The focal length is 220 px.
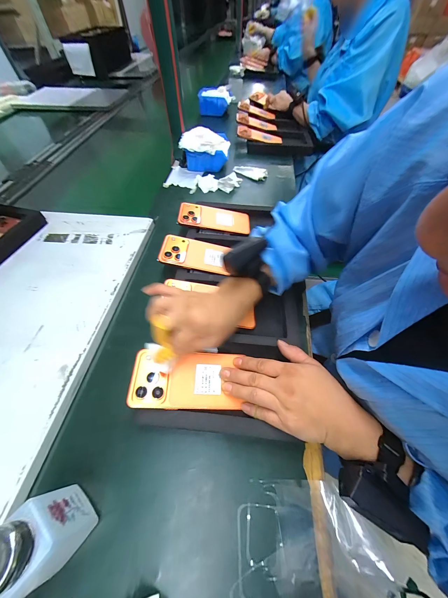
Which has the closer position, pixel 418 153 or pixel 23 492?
pixel 418 153

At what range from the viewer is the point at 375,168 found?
0.720 ft

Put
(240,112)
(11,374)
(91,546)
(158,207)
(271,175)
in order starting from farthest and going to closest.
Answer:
(240,112)
(271,175)
(158,207)
(11,374)
(91,546)

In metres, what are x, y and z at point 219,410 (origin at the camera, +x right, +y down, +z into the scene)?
(-0.006, 0.146, 0.284)

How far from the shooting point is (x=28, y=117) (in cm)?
99.4

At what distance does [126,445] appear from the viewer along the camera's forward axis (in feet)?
0.935

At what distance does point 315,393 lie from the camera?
259 millimetres

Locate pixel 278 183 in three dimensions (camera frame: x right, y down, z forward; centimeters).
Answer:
(16.8, -35.7, 66.8)

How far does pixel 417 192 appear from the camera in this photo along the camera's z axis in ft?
0.618

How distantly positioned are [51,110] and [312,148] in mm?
1152

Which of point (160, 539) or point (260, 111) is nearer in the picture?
point (160, 539)

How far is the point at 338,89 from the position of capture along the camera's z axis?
0.717 m

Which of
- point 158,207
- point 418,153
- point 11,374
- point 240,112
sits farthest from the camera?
point 240,112

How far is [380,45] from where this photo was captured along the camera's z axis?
63.8cm

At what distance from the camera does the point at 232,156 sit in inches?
32.12

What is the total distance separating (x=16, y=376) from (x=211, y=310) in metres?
0.302

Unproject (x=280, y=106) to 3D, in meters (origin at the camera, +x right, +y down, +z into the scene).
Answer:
(0.245, -0.833, 0.940)

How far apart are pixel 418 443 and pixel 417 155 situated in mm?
254

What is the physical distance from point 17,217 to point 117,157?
596mm

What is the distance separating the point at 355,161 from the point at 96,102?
143.2 cm

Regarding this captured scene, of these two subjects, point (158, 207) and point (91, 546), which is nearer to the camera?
point (91, 546)

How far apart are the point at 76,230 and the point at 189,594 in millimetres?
605

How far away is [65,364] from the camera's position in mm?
321
